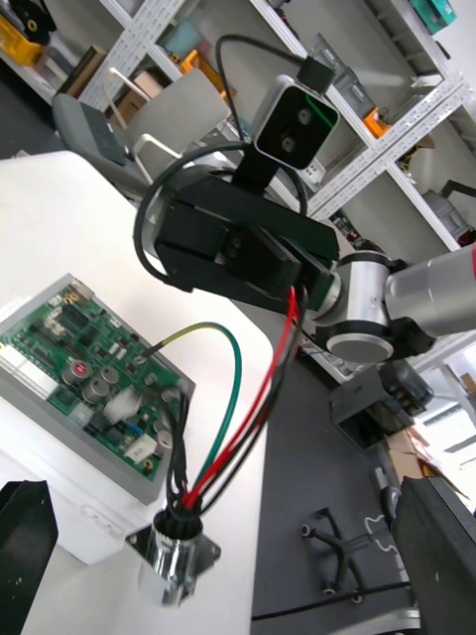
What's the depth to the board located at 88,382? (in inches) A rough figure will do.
13
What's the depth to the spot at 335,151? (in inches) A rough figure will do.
102
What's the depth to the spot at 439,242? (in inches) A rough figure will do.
117
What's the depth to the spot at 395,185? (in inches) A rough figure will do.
111
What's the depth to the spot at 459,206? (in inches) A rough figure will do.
99
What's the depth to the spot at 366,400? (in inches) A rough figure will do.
111
